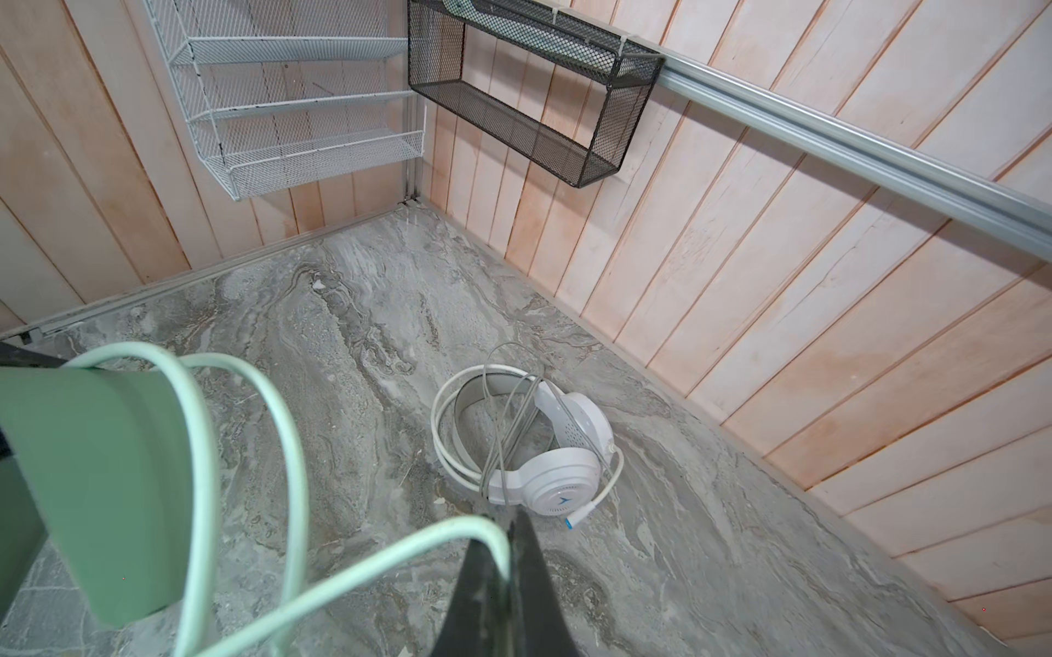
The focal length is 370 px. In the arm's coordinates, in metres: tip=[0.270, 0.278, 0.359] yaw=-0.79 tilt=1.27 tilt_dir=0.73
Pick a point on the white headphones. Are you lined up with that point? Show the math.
White headphones: pixel (558, 483)
Where the gripper would land if it went straight down: below the picture
Gap right in the picture ≈ 0.111 m
Gap up in the picture ≈ 0.129 m
Picture right, in the arm's axes = (cos(yaw), sin(yaw)) = (cos(-0.79), sin(-0.79)) = (0.704, -0.710)
Picture up, in the arm's axes = (-sin(yaw), cos(yaw)) = (0.710, 0.704)
Move = gap right × picture right + gap up × picture up = 0.111 × (0.704, -0.710) + 0.129 × (0.710, 0.704) = (0.170, 0.012) m
Target = tip + move = (0.270, 0.278) + (0.170, 0.012) = (0.440, 0.290) m
Length of the move = √(0.170² + 0.012²) = 0.170 m
Lined up (within 0.02 m)? 0.170 ≥ 0.02, so no
